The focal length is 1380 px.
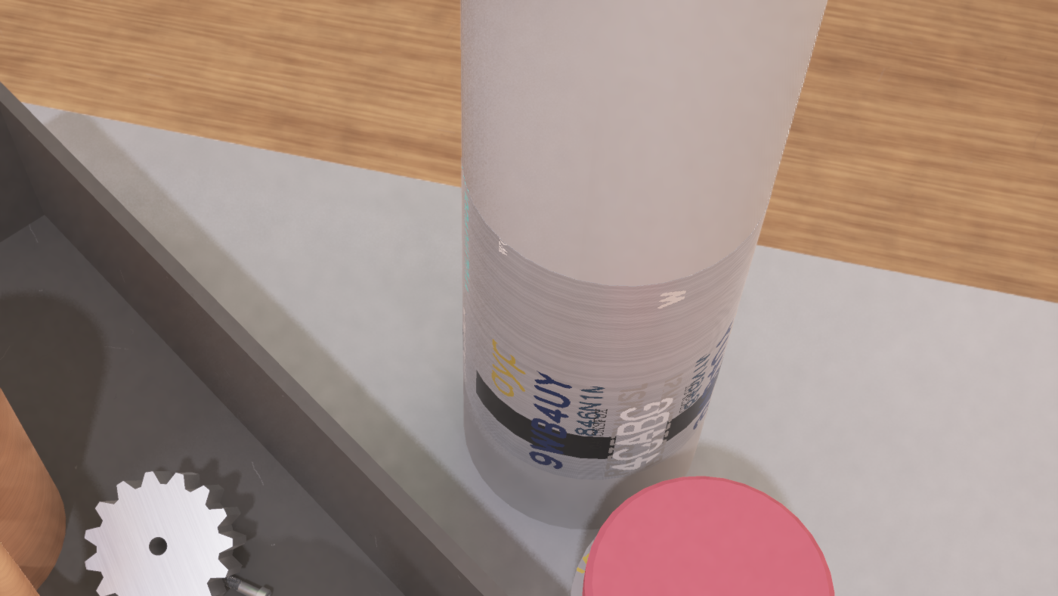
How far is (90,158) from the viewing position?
1.904ft

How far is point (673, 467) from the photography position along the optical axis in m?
0.480

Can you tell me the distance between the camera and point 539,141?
328 millimetres

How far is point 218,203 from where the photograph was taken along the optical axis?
22.44 inches

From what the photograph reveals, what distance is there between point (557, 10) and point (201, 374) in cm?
26.5

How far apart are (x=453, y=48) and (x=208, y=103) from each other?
319 millimetres

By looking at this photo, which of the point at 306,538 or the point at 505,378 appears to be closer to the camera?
the point at 505,378

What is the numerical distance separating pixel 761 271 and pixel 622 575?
0.209 m

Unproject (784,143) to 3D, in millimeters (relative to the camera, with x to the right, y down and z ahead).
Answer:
(66, -40, 359)

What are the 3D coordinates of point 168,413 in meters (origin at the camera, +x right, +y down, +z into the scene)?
(-0.133, 0.043, 0.512)

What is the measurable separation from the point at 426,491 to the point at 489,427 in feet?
0.162

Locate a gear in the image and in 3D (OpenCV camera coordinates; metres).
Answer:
[158, 522], at (-0.121, 0.073, 0.452)

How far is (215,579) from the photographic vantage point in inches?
18.15

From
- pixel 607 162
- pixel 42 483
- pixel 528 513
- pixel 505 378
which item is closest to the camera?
pixel 607 162

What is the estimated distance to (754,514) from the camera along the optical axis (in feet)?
1.298

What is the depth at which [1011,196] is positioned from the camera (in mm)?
1681

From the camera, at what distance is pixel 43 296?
538 mm
